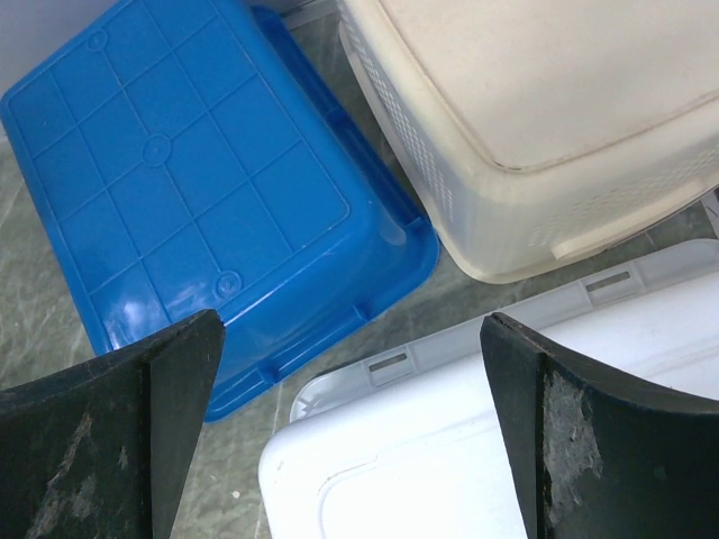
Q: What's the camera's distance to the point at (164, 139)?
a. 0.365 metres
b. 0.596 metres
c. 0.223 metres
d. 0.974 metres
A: a
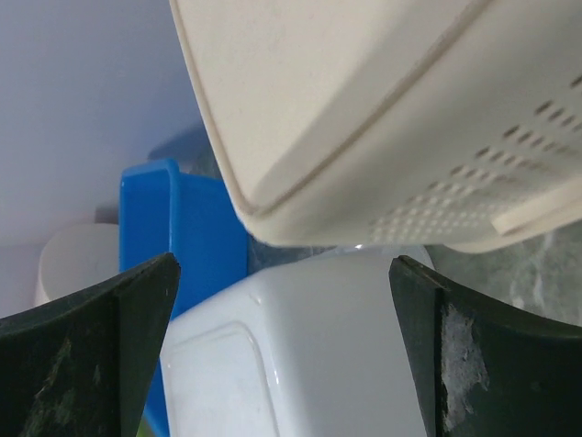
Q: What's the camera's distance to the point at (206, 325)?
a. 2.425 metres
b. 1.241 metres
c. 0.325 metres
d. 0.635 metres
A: c
